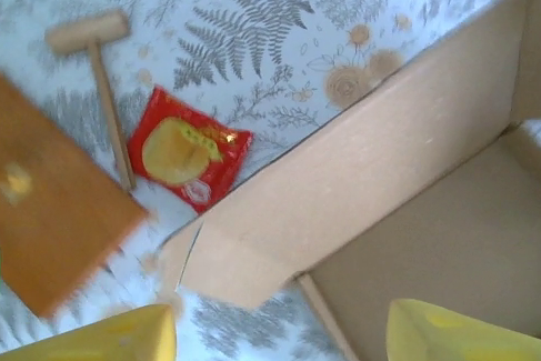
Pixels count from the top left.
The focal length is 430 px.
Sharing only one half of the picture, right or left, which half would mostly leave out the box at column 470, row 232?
left
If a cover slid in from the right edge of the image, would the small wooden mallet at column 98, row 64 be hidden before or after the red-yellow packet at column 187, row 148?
after
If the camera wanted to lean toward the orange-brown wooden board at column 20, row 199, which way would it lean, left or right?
left
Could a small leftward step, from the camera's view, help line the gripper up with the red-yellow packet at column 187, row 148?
yes
